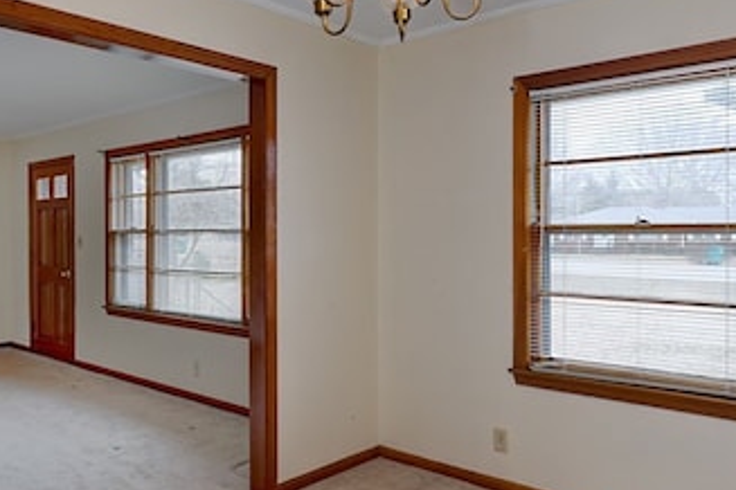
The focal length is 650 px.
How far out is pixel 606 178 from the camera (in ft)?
10.5

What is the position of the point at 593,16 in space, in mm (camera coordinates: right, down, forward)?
(1065, -1096, 3198)

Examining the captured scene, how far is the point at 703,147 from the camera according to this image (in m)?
2.95

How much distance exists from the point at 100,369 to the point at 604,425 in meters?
4.78

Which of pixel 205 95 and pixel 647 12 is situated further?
pixel 205 95

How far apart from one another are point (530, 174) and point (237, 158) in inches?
97.0

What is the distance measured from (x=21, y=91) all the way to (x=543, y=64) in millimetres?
4009

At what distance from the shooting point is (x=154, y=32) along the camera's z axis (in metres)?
2.81

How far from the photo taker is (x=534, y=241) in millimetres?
3403

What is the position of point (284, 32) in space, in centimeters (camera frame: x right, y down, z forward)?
(-45, -113, 342)

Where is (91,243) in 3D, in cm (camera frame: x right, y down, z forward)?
(-278, -1, 636)

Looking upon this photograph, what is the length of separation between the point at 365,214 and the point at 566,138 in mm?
1209

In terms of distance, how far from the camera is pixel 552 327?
3383 millimetres

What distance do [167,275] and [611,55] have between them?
3.94 m

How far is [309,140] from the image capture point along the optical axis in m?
3.56

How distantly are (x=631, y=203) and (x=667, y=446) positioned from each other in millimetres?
1100

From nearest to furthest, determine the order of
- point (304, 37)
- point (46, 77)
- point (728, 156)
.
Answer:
point (728, 156) → point (304, 37) → point (46, 77)

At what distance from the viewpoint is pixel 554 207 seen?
3.37 m

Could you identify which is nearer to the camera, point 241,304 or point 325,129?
point 325,129

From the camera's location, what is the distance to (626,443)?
3.12m

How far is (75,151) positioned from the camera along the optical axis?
21.6ft

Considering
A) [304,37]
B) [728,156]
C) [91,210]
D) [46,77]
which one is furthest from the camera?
[91,210]

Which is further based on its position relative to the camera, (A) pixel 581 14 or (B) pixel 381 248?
(B) pixel 381 248
